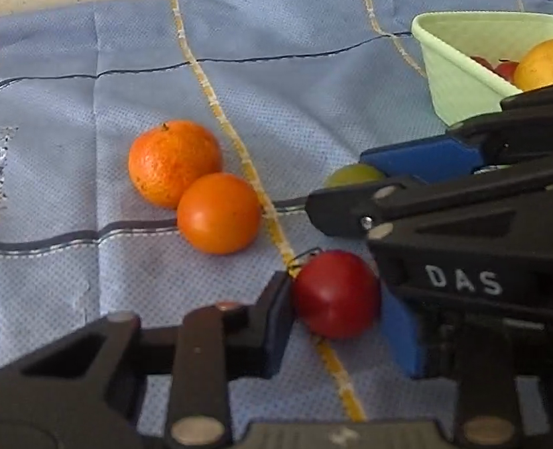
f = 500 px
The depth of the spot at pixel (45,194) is 210mm.
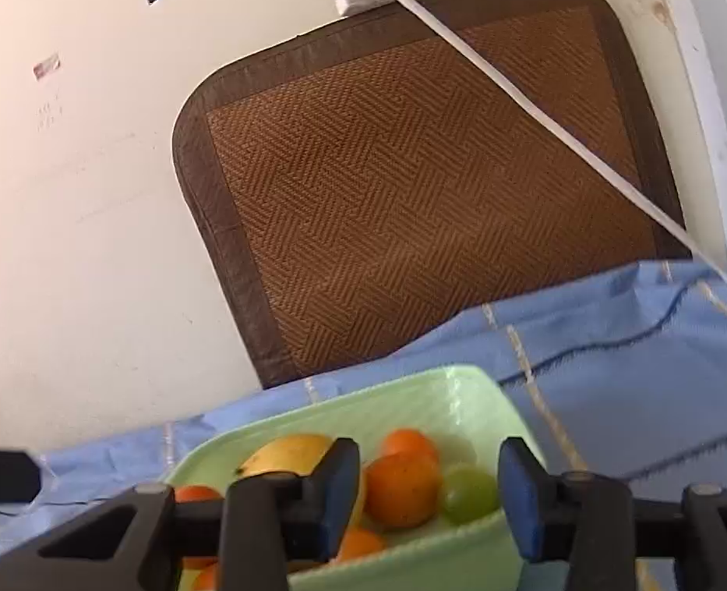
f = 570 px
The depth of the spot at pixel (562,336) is 401mm.
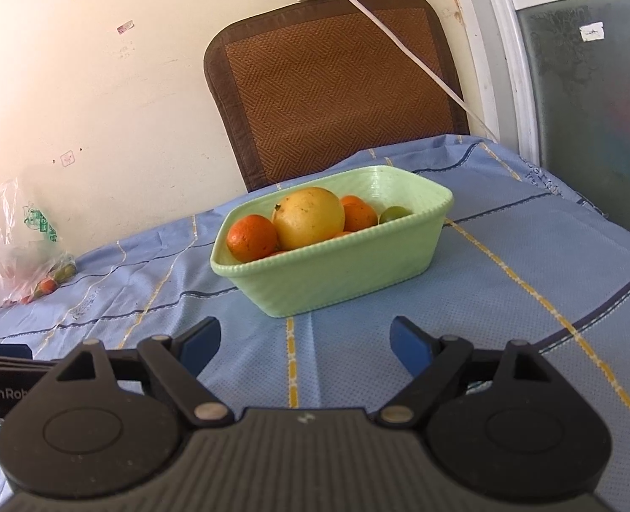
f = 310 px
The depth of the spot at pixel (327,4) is 355mm.
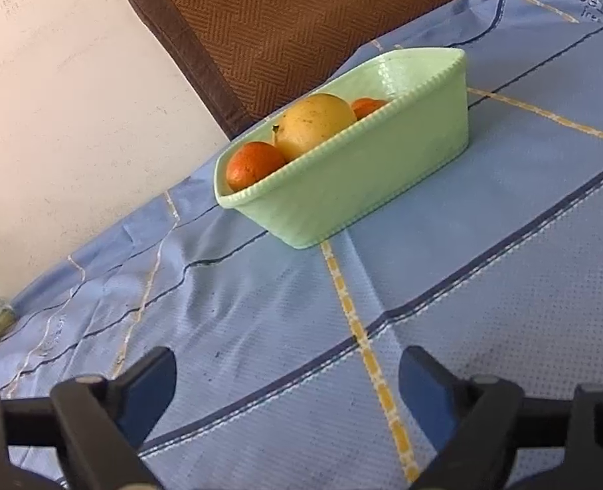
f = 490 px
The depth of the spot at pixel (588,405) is 76mm.
